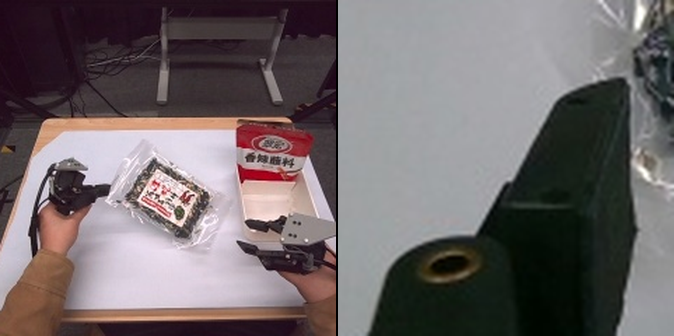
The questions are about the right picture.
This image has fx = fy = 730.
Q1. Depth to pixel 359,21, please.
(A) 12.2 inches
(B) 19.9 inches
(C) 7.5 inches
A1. (A) 12.2 inches

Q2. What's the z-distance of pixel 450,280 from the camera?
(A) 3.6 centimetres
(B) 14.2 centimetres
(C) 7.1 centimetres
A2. (C) 7.1 centimetres

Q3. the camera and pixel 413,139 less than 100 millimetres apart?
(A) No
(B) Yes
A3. (A) No

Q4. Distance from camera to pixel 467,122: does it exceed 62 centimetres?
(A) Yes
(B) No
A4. (B) No

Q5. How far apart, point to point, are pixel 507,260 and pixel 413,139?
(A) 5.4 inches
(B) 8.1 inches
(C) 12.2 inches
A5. (B) 8.1 inches

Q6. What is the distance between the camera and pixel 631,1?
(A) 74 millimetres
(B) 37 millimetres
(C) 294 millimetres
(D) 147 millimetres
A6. (C) 294 millimetres

